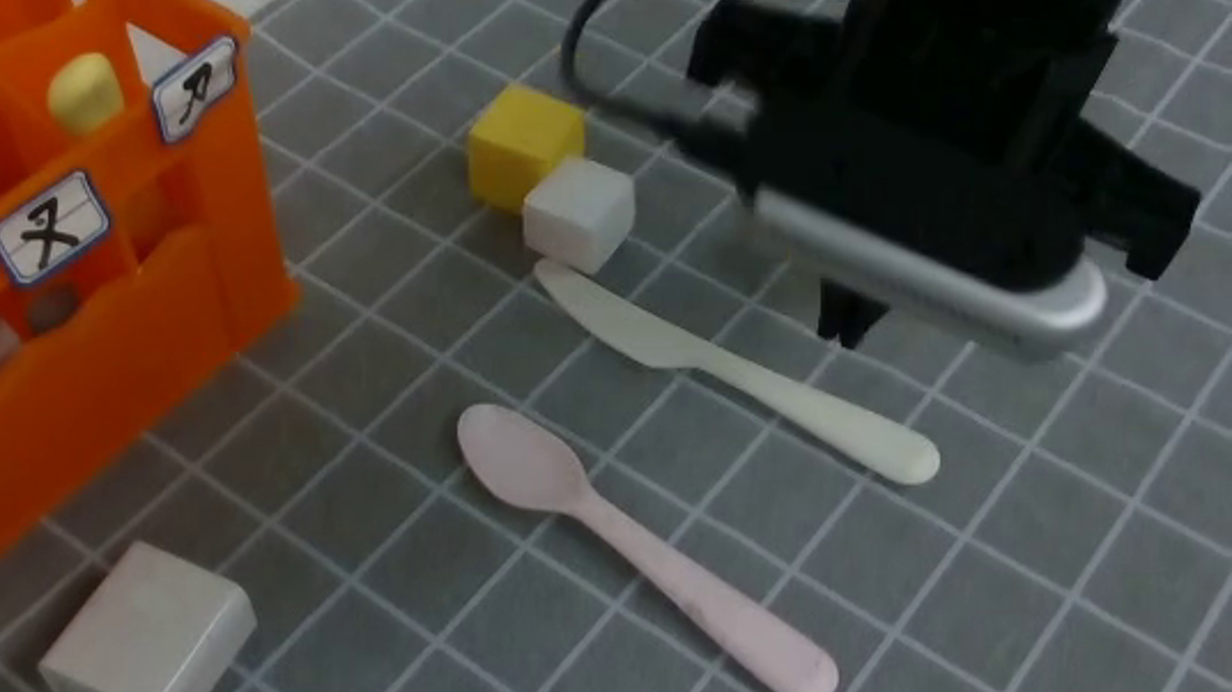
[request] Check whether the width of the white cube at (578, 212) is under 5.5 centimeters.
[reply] Yes.
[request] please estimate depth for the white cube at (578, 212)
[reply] 55.8 centimeters.
